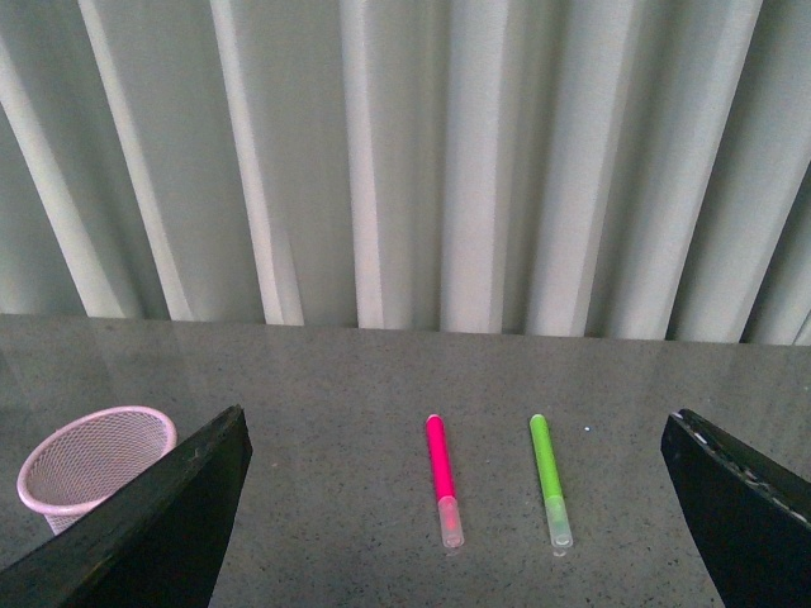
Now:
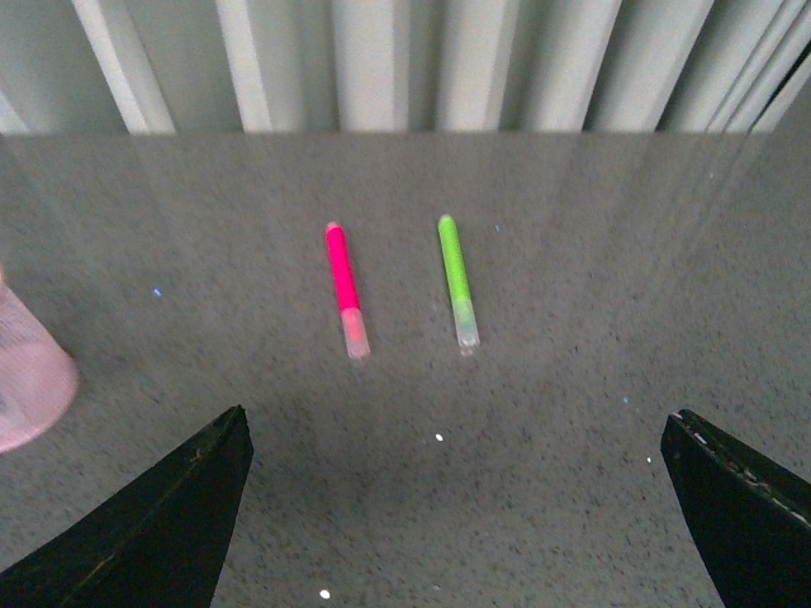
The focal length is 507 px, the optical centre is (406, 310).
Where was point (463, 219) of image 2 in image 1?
[553, 418]
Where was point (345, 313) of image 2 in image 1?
[441, 501]
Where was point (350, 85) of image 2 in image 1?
[452, 294]
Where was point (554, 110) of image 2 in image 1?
[637, 321]
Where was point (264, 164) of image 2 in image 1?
[375, 356]
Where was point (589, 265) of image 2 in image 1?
hidden
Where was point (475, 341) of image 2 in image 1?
[569, 542]
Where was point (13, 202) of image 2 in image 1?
[172, 375]
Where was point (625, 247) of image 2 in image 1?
hidden
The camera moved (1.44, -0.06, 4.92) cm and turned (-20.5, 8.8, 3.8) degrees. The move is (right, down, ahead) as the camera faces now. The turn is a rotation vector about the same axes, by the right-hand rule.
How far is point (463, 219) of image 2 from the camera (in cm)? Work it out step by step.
Match in image 1: (553, 418)
Lens distortion: small
Without the rotation = (553, 418) rotated by (20.5, -8.8, -3.8) degrees = (471, 227)
Shift in x = 471 - 463 = 8 px, too small to triangulate
Depth ≈ 45.3 cm
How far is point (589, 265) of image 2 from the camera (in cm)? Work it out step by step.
Match in image 1: hidden, so can't triangulate
Depth ≈ 42.4 cm
